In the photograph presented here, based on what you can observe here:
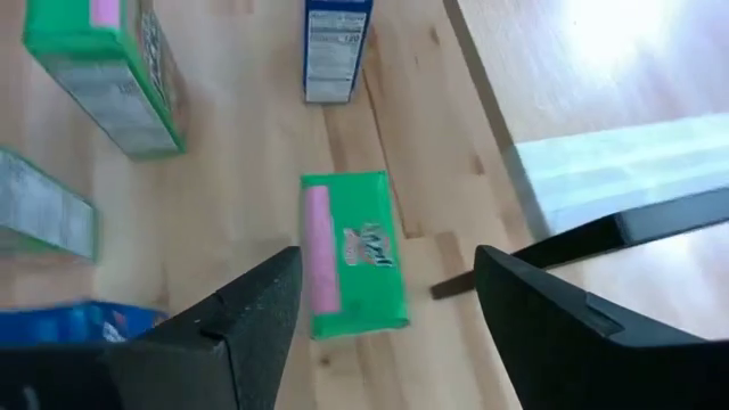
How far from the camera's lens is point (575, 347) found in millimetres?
66

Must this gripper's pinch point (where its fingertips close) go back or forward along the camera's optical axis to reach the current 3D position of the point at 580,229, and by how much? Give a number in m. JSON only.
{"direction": "forward", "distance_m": 0.020}

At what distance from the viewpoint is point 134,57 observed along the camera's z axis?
20.0 centimetres

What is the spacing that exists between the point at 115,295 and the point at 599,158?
11.58 inches

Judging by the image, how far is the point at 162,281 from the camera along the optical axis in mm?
257

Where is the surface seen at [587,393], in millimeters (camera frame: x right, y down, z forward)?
(39, 32, 63)

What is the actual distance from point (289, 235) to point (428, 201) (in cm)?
11.3

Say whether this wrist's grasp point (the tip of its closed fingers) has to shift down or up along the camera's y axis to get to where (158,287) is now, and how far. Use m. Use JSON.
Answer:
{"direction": "down", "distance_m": 0.039}

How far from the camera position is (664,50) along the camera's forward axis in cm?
19.1

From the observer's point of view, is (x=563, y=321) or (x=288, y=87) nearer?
(x=563, y=321)

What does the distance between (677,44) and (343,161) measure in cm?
21.7

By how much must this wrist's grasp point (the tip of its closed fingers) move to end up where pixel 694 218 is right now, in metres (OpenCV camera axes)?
(0.098, -0.014, 0.011)

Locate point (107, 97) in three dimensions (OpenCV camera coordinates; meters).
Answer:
(-0.145, -0.061, 0.213)

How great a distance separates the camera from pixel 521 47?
0.586 ft

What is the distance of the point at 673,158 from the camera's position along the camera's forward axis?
6.53 inches

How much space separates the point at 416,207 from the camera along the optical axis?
300 mm

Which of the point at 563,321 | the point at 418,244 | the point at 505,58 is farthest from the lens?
the point at 418,244

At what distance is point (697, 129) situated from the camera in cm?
17.4

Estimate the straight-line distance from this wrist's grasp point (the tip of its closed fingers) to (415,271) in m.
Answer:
0.178

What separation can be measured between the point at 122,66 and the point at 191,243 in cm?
12.5

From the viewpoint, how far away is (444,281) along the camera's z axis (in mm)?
272

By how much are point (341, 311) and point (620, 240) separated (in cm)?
9.6

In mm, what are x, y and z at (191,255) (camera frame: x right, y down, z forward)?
(-120, 37, 266)

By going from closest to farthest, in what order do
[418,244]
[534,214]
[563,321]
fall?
[563,321], [534,214], [418,244]

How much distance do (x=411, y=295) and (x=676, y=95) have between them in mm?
192

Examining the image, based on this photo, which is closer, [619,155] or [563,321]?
[563,321]
